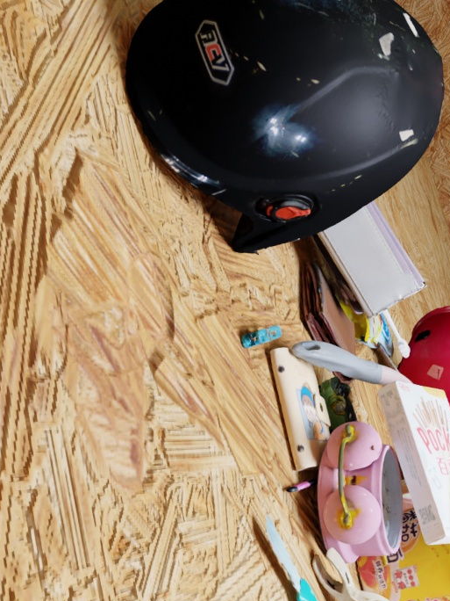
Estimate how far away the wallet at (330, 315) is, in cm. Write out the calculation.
Edges: (303, 266), (355, 355)
True size ~ 12.2 cm
Size in the image = sqrt((355 - 303)**2 + (355 - 266)**2) = 103 px
Focal length ~ 800 px
Depth = focal length * true size / size in the image = 800 * 12.2 / 103 = 94.8 cm
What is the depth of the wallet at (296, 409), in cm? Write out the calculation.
Edges: (286, 347), (313, 468)
True size ~ 11.9 cm
Size in the image = sqrt((313 - 286)**2 + (468 - 347)**2) = 124 px
Depth = focal length * true size / size in the image = 800 * 11.9 / 124 = 76.8 cm
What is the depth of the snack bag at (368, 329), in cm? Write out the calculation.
Edges: (337, 295), (390, 356)
True size ~ 11.4 cm
Size in the image = sqrt((390 - 337)**2 + (356 - 295)**2) = 81 px
Depth = focal length * true size / size in the image = 800 * 11.4 / 81 = 112.6 cm
